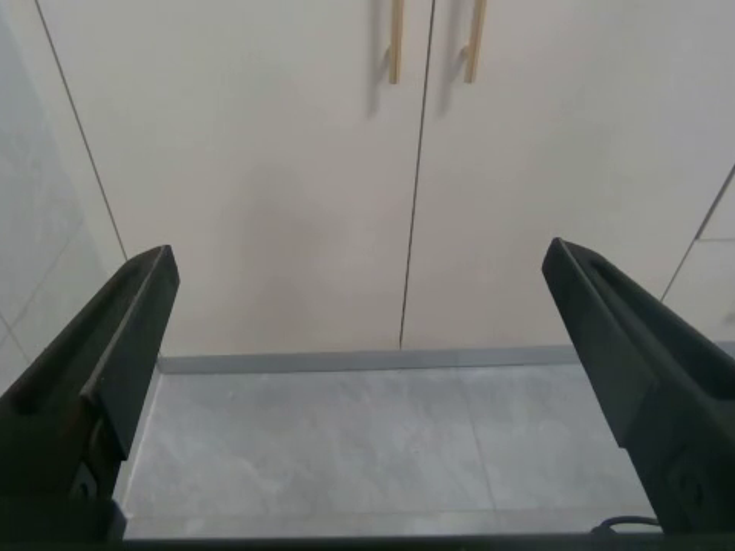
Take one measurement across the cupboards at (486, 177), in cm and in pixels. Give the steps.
True size ≈ 75.4 cm
Opposite edges: (101, 177), (725, 177)
Size in pixels = 725 - 101 = 624 px
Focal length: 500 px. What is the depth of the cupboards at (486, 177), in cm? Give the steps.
Distance = focal length * true size / size in pixels = 500 * 75.4 / 624 = 60.4 cm
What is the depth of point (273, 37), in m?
0.485
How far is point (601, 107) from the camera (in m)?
0.535
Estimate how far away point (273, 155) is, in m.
0.566
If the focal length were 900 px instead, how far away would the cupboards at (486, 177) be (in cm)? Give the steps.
Distance = focal length * true size / size in pixels = 900 * 75.4 / 624 = 108.8 cm
